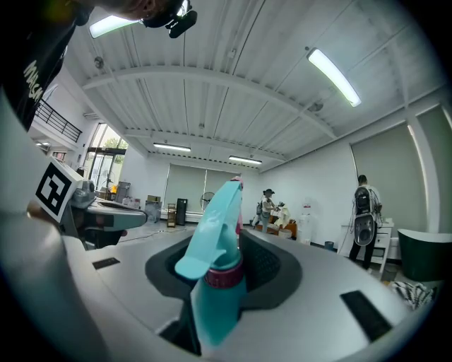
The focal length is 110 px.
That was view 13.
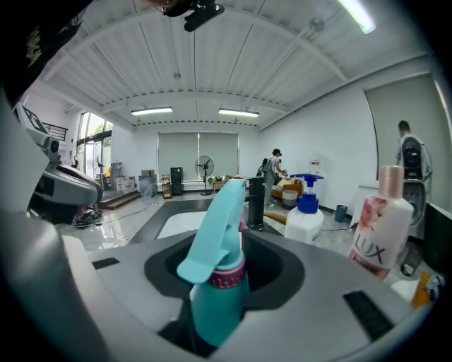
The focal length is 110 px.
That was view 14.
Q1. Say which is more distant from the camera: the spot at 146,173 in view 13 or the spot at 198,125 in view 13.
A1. The spot at 146,173 in view 13.

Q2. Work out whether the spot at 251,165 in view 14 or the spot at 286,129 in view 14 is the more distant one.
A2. The spot at 251,165 in view 14.

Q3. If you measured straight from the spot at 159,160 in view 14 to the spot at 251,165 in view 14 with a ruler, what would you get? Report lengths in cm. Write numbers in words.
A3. Three hundred eighty-one centimetres.

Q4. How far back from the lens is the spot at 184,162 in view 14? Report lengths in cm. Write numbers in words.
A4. Four hundred three centimetres.

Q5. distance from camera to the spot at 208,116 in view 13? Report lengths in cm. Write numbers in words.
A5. Two hundred nine centimetres.

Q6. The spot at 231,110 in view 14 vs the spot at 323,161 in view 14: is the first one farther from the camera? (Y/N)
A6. Y.

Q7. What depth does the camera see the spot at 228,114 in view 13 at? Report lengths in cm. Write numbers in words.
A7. Two hundred one centimetres.

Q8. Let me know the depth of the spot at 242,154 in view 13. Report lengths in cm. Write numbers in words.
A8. Three hundred ninety-four centimetres.

